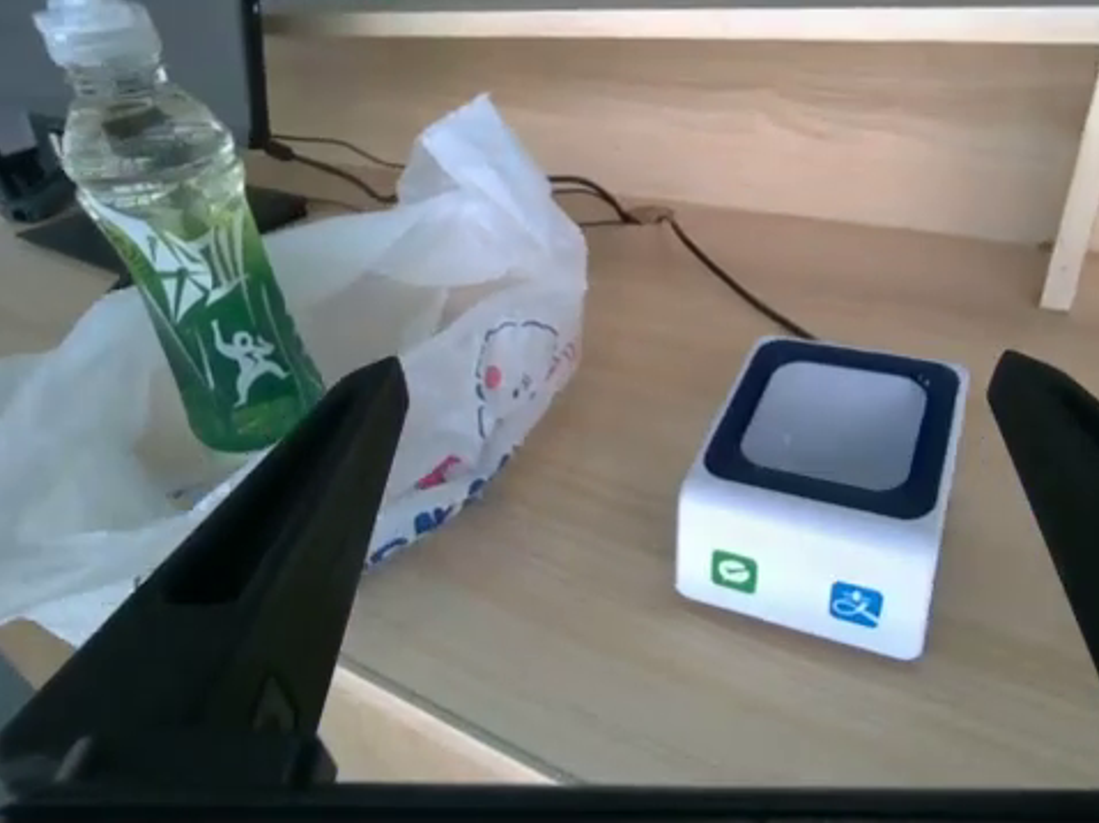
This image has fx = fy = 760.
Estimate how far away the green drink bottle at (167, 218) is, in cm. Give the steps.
Actual span ≈ 5.8 cm
Endpoints: (113, 245), (244, 182)
Apparent span = √((244 - 113)² + (245 - 182)²) = 145 px
Depth = focal length · actual span / apparent span = 760 · 5.8 / 145 = 30.4 cm
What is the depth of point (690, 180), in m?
0.651
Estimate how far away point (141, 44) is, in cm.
29.4
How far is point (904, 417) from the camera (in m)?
0.293
